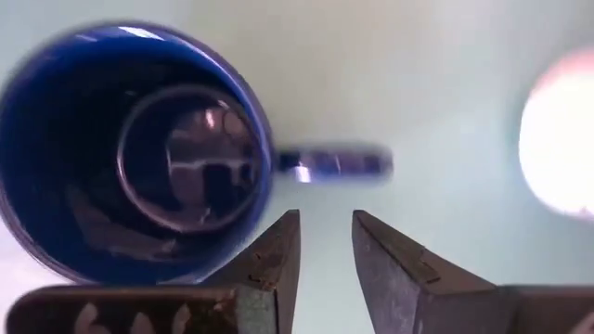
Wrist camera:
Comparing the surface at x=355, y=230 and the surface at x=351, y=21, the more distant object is the surface at x=351, y=21.
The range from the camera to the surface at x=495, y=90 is 20.3cm.
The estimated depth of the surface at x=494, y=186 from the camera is 20.7cm.
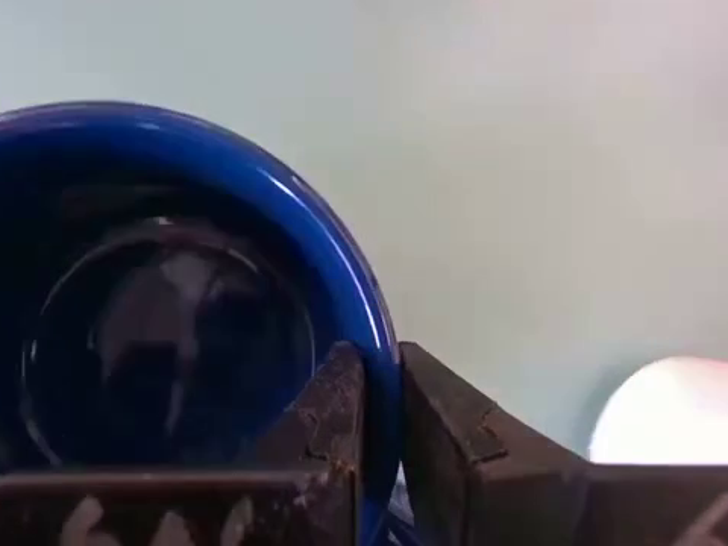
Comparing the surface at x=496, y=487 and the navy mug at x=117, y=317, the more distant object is the navy mug at x=117, y=317.
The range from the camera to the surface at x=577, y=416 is 23.5cm.
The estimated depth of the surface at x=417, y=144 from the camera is 21.1cm.
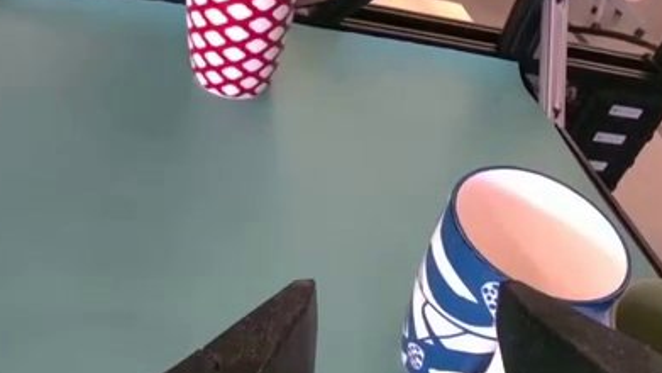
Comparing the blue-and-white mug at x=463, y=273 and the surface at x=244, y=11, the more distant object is the surface at x=244, y=11.
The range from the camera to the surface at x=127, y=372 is 25.7cm.
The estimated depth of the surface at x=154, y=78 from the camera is 44.3cm.
